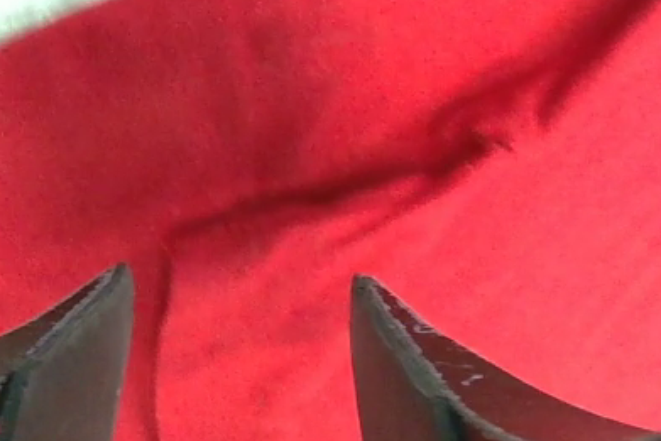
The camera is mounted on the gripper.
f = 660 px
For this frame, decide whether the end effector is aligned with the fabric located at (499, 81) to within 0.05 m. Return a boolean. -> false
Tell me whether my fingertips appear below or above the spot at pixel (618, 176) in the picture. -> The fingertips appear below the spot at pixel (618, 176) in the picture.
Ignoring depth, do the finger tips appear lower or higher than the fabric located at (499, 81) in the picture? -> In the picture, the finger tips appear lower than the fabric located at (499, 81).
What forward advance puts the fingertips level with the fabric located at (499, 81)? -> About 0.079 m, forward only.
